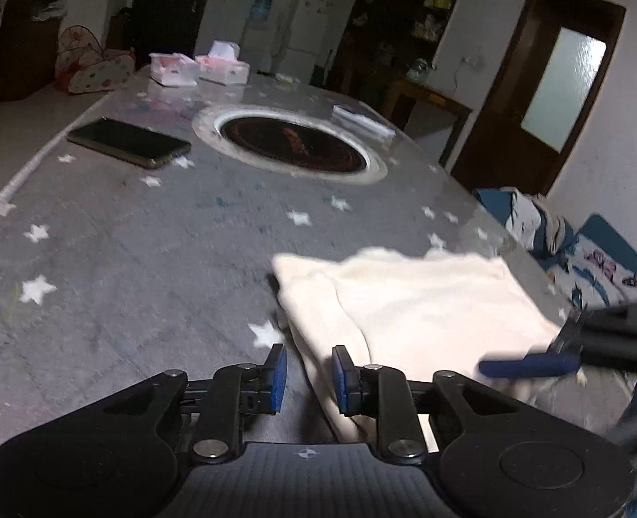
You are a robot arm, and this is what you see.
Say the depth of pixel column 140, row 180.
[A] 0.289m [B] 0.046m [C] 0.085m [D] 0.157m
A
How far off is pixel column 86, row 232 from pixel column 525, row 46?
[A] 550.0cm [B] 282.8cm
B
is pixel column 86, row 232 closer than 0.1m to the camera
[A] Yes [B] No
B
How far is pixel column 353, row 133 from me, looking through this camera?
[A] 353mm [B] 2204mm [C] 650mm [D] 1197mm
C
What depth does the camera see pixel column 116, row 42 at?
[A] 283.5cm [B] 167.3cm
A
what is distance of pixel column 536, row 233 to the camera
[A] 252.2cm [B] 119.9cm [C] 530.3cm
B
